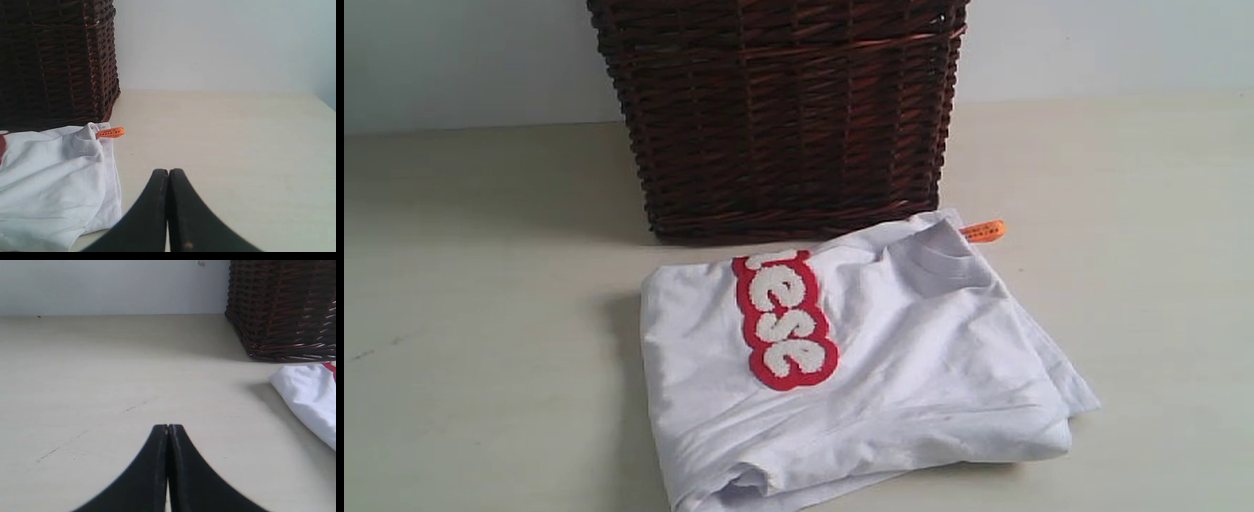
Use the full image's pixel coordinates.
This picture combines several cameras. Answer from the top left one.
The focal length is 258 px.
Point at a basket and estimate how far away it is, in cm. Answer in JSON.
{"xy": [55, 58], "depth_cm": 43.7}
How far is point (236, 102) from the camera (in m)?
0.670
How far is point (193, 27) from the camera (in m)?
0.631
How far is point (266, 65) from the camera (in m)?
0.682
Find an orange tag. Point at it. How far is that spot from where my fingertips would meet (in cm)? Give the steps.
Where the fingertips would meet: pixel (170, 188), depth ≈ 12.0 cm
Orange tag: pixel (110, 133), depth ≈ 45.7 cm
Ahead = object depth − fingertip depth = 45.7 − 12.0 = 33.7 cm
Right of the fingertips ≈ -10.0 cm
Down from the fingertips ≈ -0.3 cm
Distance = √(ahead² + right² + down²) = √(33.7² + (-10.0)² + (-0.3)²) = 35.2 cm
